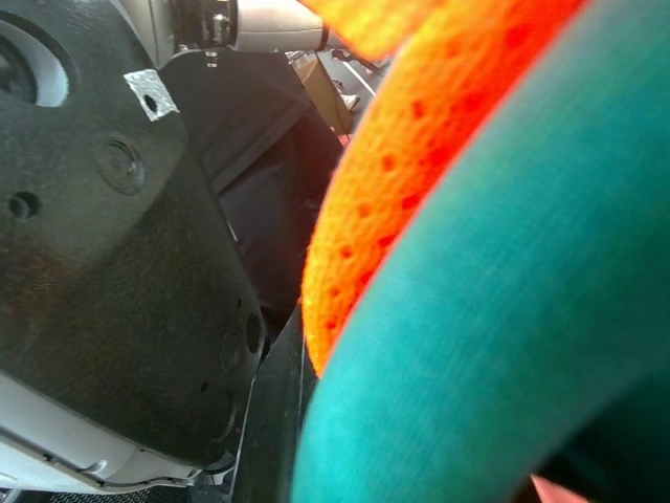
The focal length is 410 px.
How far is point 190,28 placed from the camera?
266 mm

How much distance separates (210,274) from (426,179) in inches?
7.54

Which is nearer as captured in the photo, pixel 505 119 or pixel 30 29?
pixel 505 119

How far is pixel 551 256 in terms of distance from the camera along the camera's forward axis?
0.158 ft

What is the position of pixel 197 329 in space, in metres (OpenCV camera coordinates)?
(-0.070, 0.042, 0.219)

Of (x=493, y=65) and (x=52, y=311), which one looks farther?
(x=52, y=311)

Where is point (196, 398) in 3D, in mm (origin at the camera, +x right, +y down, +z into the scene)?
(-71, 79, 219)

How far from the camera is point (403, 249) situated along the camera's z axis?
0.190 feet

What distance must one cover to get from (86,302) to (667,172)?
0.176 meters

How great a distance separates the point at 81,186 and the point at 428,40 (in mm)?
149

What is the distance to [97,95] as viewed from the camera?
0.172m

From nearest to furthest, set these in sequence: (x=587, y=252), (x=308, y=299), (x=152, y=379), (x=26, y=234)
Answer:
1. (x=587, y=252)
2. (x=308, y=299)
3. (x=26, y=234)
4. (x=152, y=379)

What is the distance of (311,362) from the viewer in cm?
7.3

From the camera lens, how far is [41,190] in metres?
0.144

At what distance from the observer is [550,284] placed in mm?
49

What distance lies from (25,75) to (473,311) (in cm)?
17.9

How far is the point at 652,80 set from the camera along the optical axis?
1.71 inches

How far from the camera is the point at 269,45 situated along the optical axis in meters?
0.315

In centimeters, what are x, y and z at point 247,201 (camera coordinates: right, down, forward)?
(-11.3, -6.9, 57.1)

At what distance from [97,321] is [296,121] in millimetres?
489

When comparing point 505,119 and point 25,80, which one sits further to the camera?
point 25,80

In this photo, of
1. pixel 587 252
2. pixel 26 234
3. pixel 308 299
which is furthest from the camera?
pixel 26 234

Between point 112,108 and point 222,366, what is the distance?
148 mm
